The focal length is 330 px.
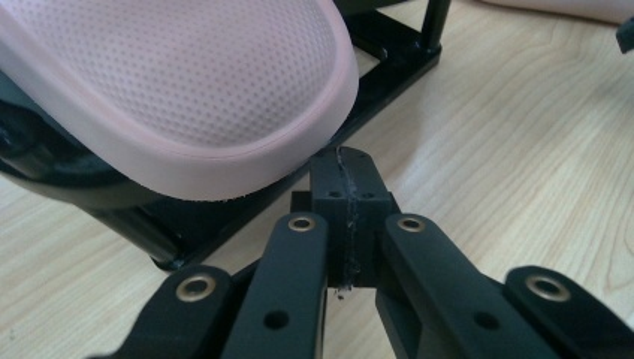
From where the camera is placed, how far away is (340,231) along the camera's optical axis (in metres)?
0.088

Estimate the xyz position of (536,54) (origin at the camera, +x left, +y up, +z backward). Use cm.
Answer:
(-18.8, 10.7, -27.6)

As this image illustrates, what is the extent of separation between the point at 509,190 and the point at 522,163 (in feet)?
0.084

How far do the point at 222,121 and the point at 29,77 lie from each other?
0.049 metres

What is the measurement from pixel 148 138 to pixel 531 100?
268 mm

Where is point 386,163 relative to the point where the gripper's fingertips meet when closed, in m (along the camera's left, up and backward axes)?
(-0.038, 0.013, -0.115)

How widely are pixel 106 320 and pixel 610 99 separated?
14.80 inches

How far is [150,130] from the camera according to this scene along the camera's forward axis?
0.316 ft

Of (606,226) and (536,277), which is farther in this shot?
(606,226)

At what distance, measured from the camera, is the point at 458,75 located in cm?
26.8

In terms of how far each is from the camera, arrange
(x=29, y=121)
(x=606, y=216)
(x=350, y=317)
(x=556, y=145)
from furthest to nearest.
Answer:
(x=556, y=145) → (x=606, y=216) → (x=350, y=317) → (x=29, y=121)

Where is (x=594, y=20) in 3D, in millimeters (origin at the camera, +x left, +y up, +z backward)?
(-253, 146, -295)

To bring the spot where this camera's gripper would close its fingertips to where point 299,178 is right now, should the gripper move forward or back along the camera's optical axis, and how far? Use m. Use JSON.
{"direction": "forward", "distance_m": 0.111}

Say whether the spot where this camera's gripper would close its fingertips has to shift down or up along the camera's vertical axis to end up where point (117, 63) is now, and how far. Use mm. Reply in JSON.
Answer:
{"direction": "up", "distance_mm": 39}

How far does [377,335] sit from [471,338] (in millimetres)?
137

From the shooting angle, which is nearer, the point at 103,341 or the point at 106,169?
the point at 106,169

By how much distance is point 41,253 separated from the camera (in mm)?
206

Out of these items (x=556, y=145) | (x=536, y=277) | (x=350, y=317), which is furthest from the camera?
(x=556, y=145)

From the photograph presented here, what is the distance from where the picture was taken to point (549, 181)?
0.694 ft

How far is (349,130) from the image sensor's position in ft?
0.769

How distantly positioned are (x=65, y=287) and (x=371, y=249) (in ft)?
0.664

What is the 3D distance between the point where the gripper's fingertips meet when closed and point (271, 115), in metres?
0.036

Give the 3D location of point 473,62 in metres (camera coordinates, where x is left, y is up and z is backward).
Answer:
(-0.133, 0.100, -0.275)

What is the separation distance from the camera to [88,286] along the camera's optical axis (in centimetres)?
19.3

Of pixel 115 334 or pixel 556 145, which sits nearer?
pixel 115 334

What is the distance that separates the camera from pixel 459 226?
0.199m

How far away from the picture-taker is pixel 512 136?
9.14 inches
